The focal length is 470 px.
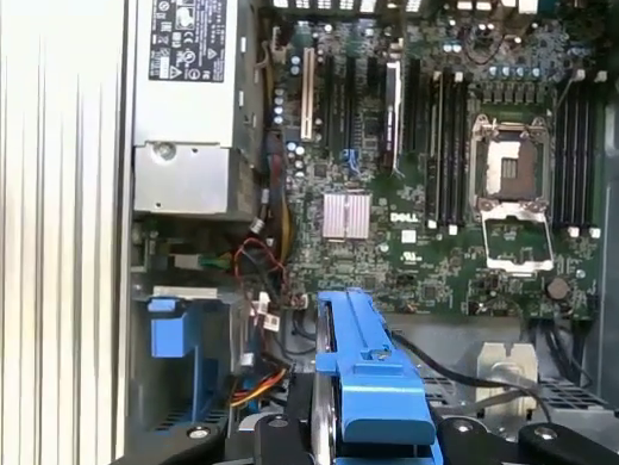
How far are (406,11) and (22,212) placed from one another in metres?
0.436

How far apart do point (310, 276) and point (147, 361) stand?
0.560 ft

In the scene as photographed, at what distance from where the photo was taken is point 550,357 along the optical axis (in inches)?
18.33

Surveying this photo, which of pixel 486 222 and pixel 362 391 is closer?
pixel 362 391

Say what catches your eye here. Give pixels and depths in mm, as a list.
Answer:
- disk (366, 376): 102 mm

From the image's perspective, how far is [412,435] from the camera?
0.290 ft

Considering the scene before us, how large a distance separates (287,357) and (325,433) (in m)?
0.377

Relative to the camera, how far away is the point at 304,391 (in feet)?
0.392

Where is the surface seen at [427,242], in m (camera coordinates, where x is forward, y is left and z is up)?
(0.454, -0.116, -0.010)

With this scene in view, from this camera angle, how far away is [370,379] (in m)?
0.100

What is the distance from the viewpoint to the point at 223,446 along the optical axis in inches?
3.79

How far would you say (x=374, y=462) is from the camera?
0.089 meters

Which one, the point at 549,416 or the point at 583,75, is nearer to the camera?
the point at 549,416

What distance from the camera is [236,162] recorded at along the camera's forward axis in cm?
33.9

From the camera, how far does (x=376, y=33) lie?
0.459m

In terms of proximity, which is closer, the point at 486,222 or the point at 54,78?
the point at 486,222

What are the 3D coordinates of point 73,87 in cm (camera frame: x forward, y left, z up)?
(48.7, 24.4, 14.9)

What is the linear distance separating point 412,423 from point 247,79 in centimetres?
32.0
